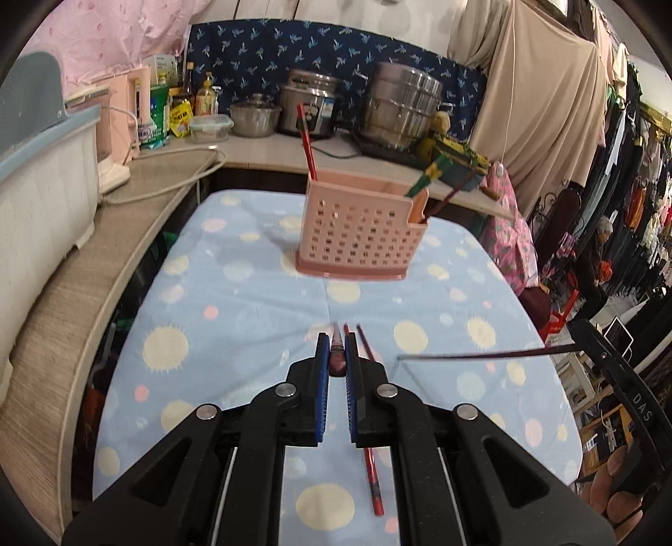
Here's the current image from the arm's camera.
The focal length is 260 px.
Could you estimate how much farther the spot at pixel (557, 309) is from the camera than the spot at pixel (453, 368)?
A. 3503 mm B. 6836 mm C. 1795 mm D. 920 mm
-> D
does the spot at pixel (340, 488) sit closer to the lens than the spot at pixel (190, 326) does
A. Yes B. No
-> A
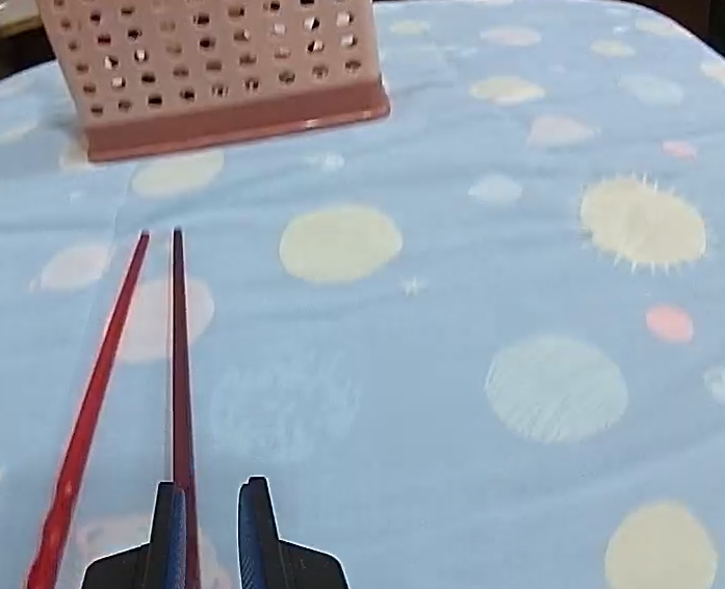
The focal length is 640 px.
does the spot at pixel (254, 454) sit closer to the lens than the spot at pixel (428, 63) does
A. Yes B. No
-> A
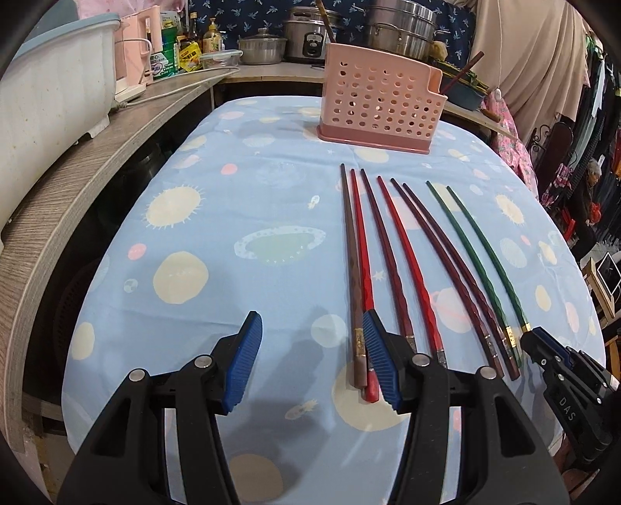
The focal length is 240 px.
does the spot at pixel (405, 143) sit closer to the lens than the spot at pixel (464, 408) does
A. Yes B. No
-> B
